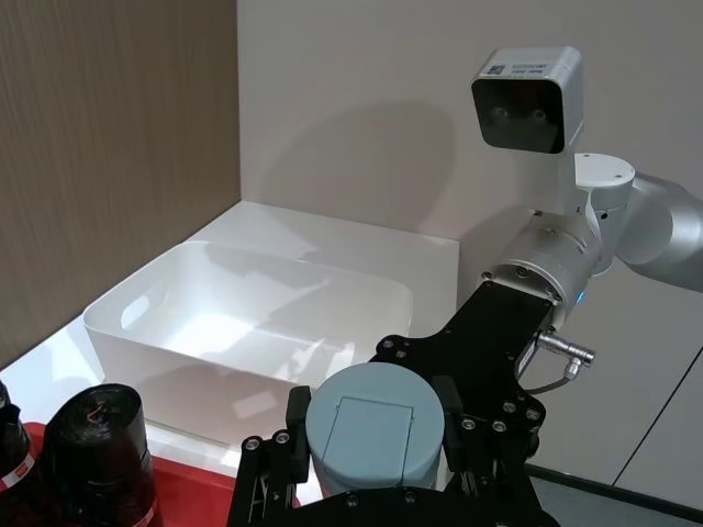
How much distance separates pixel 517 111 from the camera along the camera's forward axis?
19.9 cm

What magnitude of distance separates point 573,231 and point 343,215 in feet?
2.173

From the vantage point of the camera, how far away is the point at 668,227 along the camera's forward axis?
0.334 metres

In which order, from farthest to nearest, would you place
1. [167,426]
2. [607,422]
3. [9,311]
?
[607,422] > [9,311] > [167,426]

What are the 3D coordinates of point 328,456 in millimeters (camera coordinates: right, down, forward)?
(-8, 69, 151)

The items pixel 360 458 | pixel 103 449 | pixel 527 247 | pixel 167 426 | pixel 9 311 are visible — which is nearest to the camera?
pixel 360 458

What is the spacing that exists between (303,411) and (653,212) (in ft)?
1.070

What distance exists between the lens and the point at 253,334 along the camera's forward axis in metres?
0.564

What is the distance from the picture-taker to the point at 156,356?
37.5 cm

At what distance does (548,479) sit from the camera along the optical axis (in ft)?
3.758

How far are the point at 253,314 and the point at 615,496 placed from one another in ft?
3.686

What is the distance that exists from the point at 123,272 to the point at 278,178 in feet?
1.250

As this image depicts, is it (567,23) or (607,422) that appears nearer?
(567,23)

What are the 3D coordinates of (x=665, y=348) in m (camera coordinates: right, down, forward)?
(0.665, 0.193, 0.913)

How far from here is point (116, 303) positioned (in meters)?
0.437

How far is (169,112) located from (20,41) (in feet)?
0.820

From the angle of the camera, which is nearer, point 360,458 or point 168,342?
point 360,458

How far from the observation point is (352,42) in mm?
779

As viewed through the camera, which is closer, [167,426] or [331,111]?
[167,426]

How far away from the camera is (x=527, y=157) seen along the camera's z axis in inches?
8.98

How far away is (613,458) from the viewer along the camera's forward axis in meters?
1.052

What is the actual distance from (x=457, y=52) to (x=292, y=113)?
0.328m

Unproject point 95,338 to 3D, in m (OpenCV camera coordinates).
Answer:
(-0.233, 0.073, 0.387)
